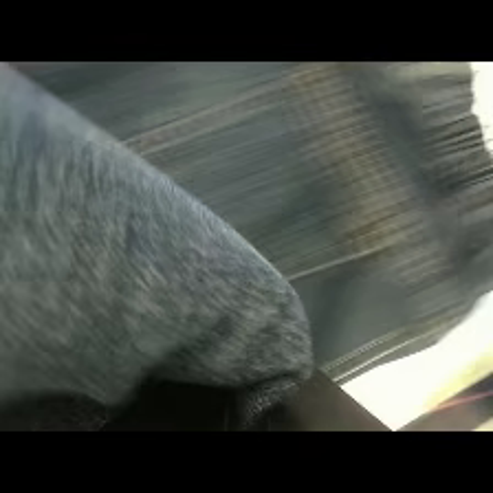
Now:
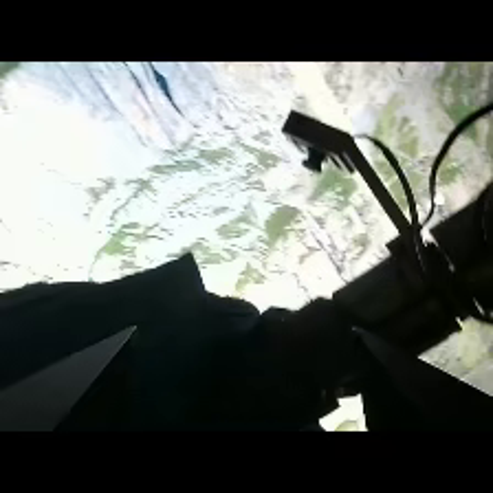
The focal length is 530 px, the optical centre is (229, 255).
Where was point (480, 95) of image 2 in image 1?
out of view
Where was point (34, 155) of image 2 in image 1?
out of view
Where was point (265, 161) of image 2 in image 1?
out of view
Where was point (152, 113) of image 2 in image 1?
out of view
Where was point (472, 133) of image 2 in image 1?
out of view
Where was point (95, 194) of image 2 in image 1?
out of view
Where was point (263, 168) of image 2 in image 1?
out of view
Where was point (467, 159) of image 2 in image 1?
out of view
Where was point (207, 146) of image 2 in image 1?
out of view
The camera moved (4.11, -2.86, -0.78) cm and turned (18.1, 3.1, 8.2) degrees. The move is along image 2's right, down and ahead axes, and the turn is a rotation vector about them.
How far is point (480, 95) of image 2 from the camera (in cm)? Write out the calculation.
Same point in image 1: out of view, so can't triangulate
Depth ≈ 75.2 cm
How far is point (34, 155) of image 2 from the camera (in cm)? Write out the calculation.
Same point in image 1: out of view, so can't triangulate
Depth ≈ 40.2 cm
